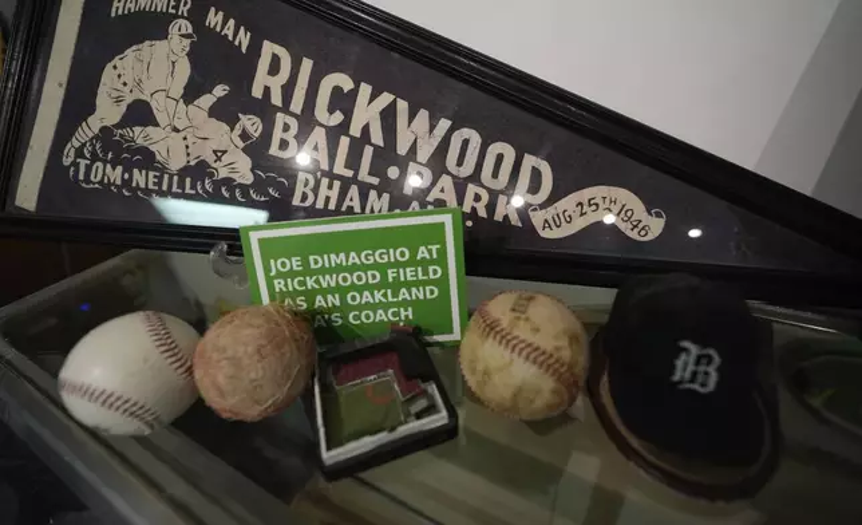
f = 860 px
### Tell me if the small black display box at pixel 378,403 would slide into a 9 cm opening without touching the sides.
yes

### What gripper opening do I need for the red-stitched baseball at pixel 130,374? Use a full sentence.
Measured across, the red-stitched baseball at pixel 130,374 comes to 8.1 cm.

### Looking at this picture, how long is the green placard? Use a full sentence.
The estimated length of the green placard is 12.3 cm.

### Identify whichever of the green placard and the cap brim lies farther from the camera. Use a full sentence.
Of the green placard and the cap brim, the more remote from the camera is the green placard.

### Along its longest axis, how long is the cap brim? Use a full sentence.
In real life, the cap brim is about 10.0 cm long.

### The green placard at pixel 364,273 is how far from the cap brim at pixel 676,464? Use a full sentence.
distance from the cap brim at pixel 676,464 to the green placard at pixel 364,273 is roughly 19.5 cm

